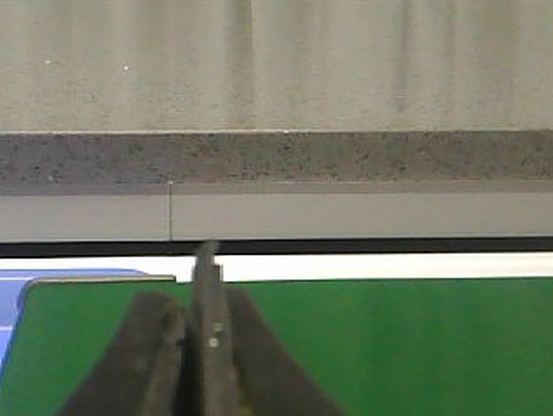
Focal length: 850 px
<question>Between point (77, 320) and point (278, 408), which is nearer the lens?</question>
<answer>point (278, 408)</answer>
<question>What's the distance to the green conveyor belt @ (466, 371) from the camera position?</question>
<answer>about 38.4 centimetres</answer>
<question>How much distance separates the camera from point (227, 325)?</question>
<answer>about 10.5 centimetres</answer>
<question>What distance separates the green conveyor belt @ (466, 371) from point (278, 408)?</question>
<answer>about 31.2 centimetres</answer>
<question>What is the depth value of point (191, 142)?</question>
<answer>about 59.3 centimetres</answer>
